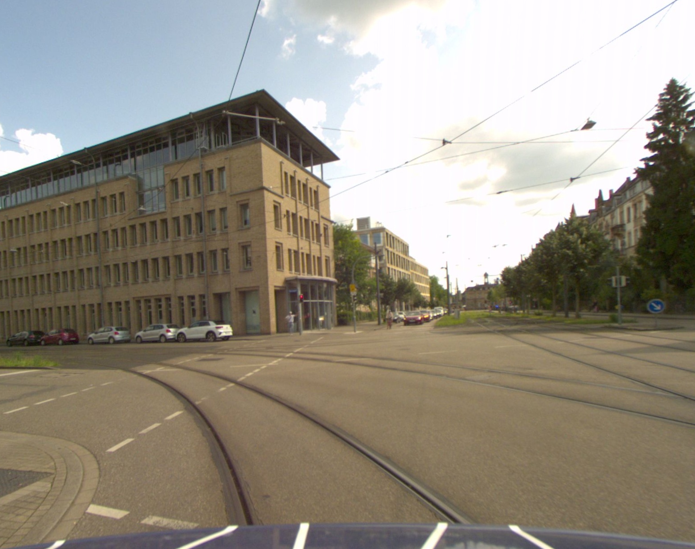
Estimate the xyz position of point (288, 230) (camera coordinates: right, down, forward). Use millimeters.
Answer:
(-5325, -3668, 35101)

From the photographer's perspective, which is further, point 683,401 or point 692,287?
point 692,287

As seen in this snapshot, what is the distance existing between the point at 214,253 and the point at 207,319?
5.57 meters

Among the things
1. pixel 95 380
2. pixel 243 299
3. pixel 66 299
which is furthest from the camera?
pixel 66 299

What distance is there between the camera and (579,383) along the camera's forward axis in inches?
340

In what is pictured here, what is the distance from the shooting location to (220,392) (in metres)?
8.72

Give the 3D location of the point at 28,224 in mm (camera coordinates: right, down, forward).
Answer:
(-32484, -5153, 38824)

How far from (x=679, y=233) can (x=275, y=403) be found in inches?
1667

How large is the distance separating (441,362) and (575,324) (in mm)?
22005

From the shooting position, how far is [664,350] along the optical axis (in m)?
13.6

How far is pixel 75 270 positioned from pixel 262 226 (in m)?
21.9

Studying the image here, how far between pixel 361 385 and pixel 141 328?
1292 inches

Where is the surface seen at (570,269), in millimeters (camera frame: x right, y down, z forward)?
(17201, -199, 34432)

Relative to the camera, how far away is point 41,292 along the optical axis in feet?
131

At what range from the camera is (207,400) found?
788cm

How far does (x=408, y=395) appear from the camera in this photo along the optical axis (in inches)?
302

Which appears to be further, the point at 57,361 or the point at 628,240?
the point at 628,240

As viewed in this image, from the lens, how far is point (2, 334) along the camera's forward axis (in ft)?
138

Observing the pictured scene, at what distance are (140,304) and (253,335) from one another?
40.6 feet

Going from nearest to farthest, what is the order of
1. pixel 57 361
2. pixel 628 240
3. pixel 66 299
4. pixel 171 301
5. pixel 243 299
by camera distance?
pixel 57 361 → pixel 243 299 → pixel 171 301 → pixel 66 299 → pixel 628 240

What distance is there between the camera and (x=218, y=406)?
720 centimetres

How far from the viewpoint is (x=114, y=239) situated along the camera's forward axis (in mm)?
36861

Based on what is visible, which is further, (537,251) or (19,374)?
(537,251)
